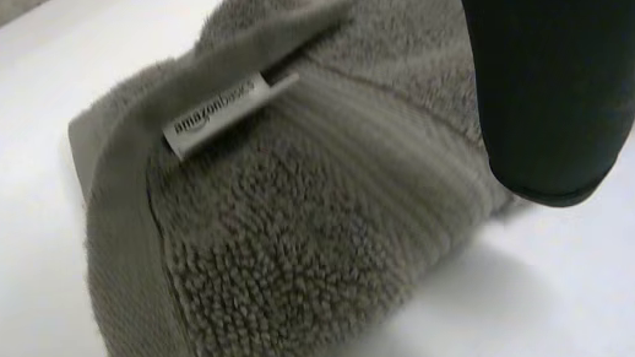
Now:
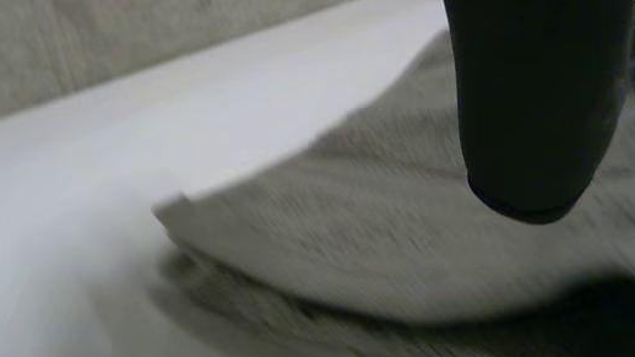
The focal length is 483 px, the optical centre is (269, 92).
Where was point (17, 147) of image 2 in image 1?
out of view
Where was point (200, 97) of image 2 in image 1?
out of view
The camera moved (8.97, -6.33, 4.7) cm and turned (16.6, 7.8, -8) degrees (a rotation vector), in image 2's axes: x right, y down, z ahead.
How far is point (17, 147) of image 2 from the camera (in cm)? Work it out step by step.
Match in image 1: out of view, so can't triangulate
Depth by eye ≈ 48.4 cm
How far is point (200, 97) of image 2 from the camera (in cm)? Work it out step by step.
Match in image 1: out of view, so can't triangulate
Depth by eye ≈ 54.6 cm
